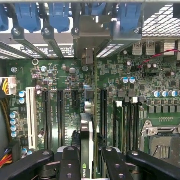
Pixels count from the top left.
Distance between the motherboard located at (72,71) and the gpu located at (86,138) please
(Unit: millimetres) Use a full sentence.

As the crow flies, the motherboard located at (72,71) to the gpu located at (86,138) is 109 mm.

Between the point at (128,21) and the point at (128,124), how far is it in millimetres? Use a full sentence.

The direct distance between the point at (128,124) and the point at (128,21) works out to 164 mm.

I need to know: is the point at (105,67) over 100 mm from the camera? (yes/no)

Yes.

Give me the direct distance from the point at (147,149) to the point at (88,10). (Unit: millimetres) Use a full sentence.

As the crow flies, the point at (147,149) to the point at (88,10) is 214 mm.

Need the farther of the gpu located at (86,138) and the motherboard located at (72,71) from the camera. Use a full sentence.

As for the gpu located at (86,138) and the motherboard located at (72,71), the farther away is the motherboard.

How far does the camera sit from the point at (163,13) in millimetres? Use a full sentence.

The estimated depth of the point at (163,13) from the camera is 113 mm.

